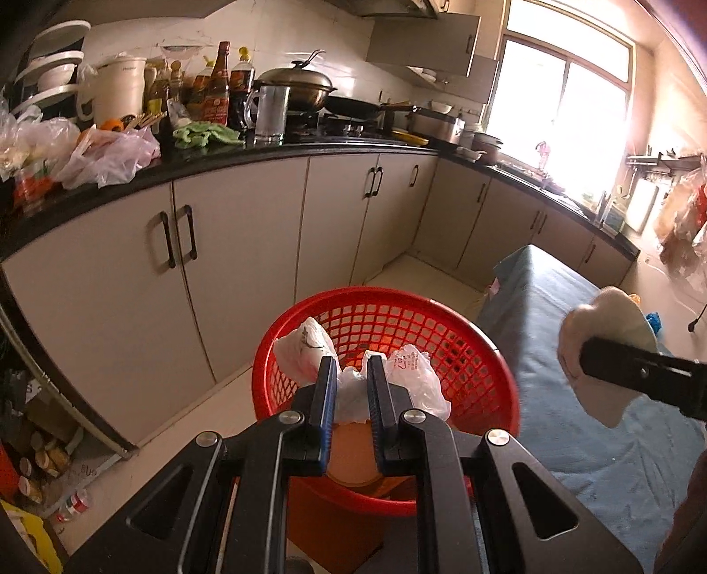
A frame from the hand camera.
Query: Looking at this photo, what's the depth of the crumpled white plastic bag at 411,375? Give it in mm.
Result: The camera is 128 millimetres from the crumpled white plastic bag at 411,375.
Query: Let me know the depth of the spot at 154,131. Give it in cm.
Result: Its depth is about 47 centimetres.
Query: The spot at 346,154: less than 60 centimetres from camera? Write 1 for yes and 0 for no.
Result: 0
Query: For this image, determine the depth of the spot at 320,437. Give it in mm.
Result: Around 73 millimetres.
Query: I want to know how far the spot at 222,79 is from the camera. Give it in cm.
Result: Its depth is about 49 centimetres.
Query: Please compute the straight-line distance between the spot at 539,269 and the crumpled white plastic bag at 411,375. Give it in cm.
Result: 46 centimetres or so.
